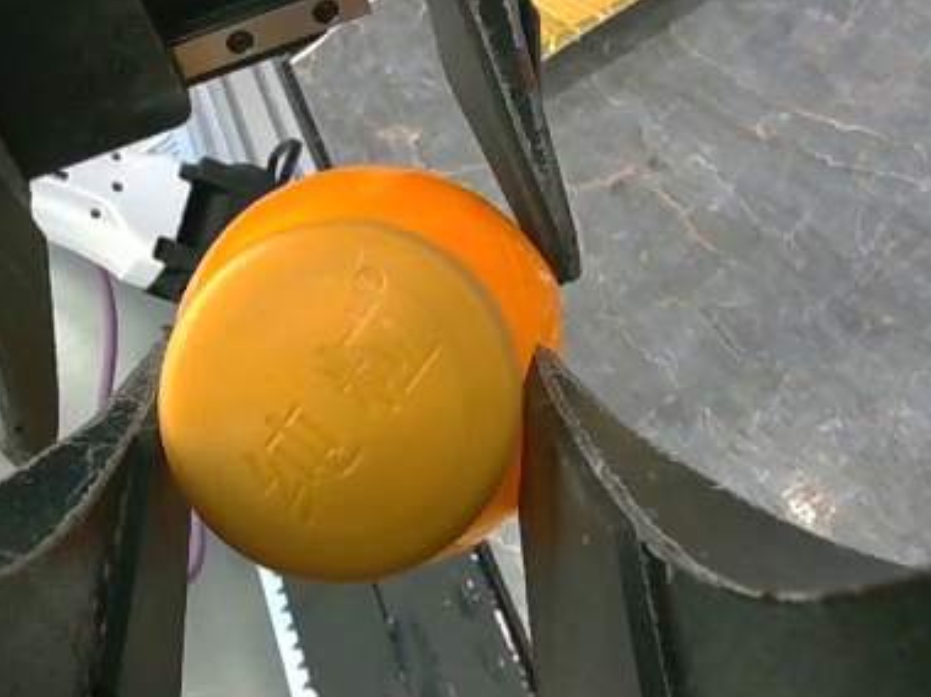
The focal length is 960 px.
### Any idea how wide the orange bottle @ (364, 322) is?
About 0.040 metres

